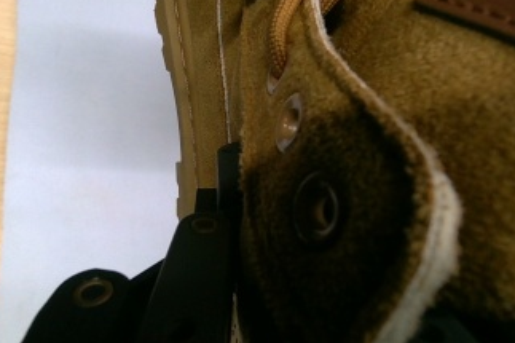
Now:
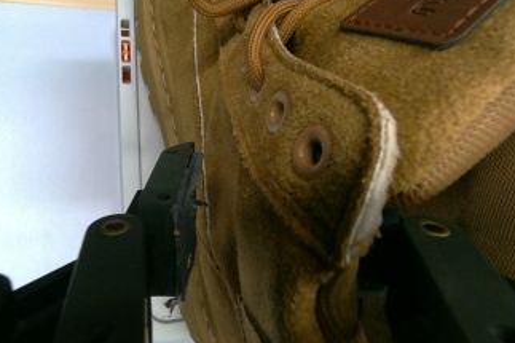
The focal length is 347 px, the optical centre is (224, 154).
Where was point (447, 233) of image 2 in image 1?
on the gripper
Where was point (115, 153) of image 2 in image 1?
hidden
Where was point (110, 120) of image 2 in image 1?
hidden
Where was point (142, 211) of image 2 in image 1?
on the gripper
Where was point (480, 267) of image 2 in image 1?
on the gripper
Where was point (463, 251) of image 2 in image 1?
on the gripper
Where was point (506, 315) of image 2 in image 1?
on the gripper
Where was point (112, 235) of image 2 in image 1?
on the gripper
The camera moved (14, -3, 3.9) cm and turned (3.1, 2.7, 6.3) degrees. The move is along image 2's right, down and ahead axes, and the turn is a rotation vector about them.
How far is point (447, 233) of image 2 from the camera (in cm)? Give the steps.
Same point in image 1: it moves with the camera, so can't triangulate
Depth by eye: about 7.1 cm
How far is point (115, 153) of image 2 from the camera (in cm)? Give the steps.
Same point in image 1: hidden, so can't triangulate
Depth by eye: about 34.8 cm
